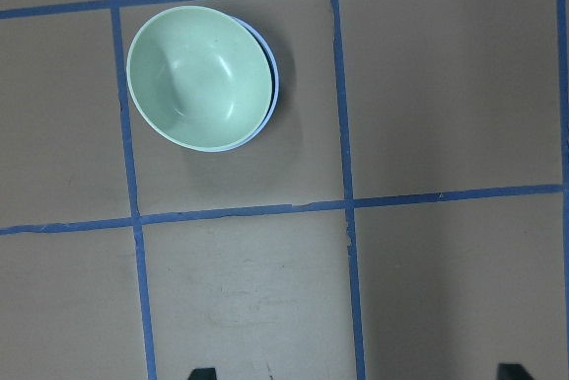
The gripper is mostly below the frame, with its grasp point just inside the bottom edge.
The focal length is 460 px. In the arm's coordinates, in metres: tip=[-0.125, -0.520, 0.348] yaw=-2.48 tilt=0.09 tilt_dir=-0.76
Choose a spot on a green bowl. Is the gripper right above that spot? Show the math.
Green bowl: at (198, 69)
Spot straight below the gripper: (336, 254)
Offset right in the picture ≈ -0.144 m
Offset up in the picture ≈ 0.204 m
Picture right, in the arm's axes = (cos(yaw), sin(yaw)) = (cos(-2.48), sin(-2.48)) = (-0.789, -0.614)
Picture up, in the arm's axes = (-sin(yaw), cos(yaw)) = (0.614, -0.789)
Move = offset right × picture right + offset up × picture up = -0.144 × (-0.789, -0.614) + 0.204 × (0.614, -0.789) = (0.239, -0.073) m
Goal = tip + move = (-0.125, -0.520) + (0.239, -0.073) = (0.114, -0.593) m
Distance to move = √(0.239² + (-0.073)²) = 0.250 m
Lined up (within 0.02 m)? 0.250 ≥ 0.02, so no
